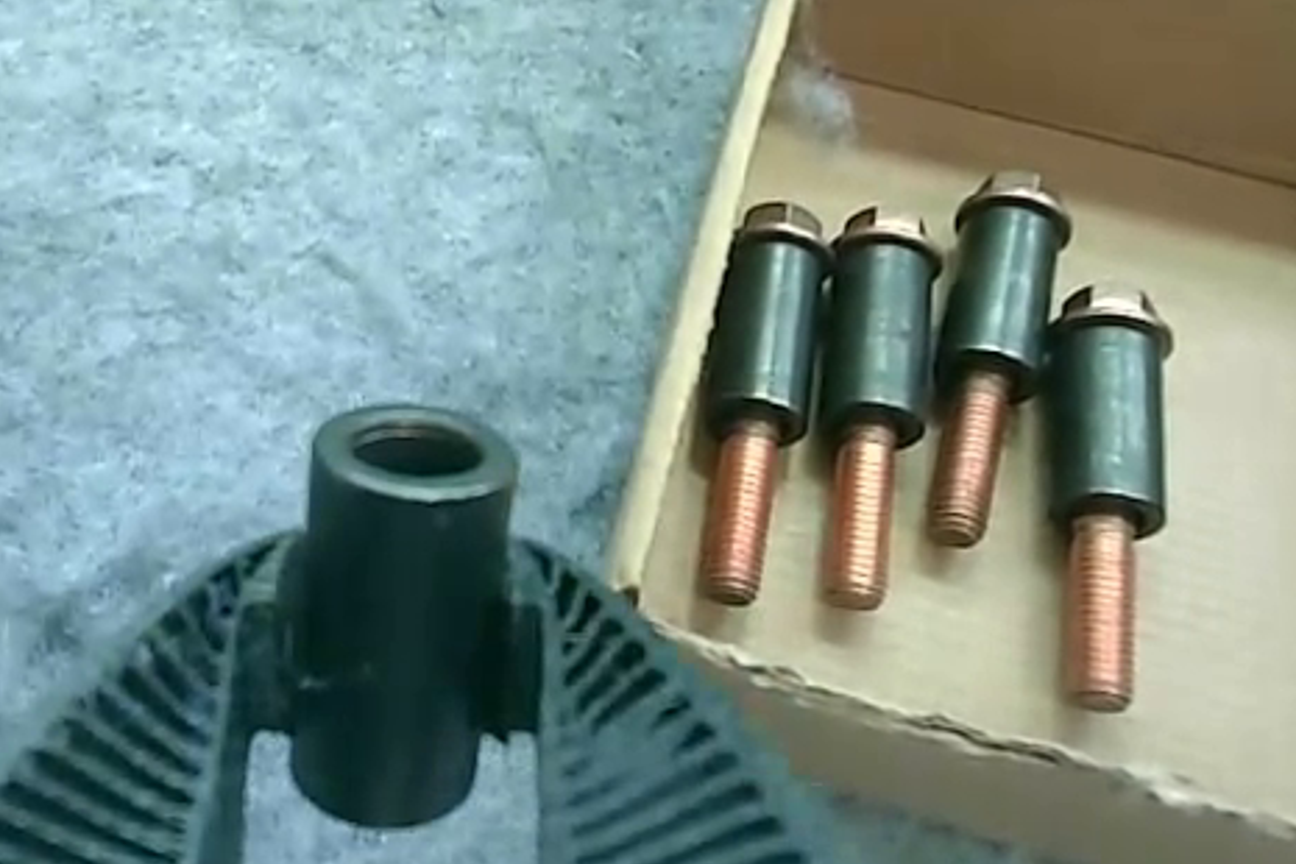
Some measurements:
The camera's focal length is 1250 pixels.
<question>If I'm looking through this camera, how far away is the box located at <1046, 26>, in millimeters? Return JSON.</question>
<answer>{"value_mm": 245}</answer>
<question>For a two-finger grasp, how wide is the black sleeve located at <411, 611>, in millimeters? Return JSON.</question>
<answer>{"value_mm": 22}</answer>
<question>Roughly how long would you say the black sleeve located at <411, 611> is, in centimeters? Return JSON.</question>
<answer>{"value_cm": 4.0}</answer>
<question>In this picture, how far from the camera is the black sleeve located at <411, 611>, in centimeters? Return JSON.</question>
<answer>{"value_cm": 11.5}</answer>
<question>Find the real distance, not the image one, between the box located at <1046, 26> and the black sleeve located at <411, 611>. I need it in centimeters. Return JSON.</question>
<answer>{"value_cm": 19.5}</answer>
